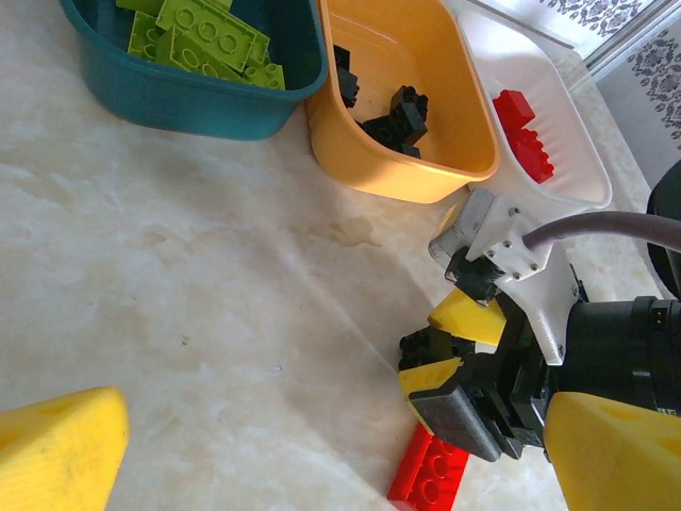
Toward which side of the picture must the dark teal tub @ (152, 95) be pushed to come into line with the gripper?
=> right
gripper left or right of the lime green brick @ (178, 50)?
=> right
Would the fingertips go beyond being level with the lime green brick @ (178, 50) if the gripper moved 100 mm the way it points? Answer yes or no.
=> no
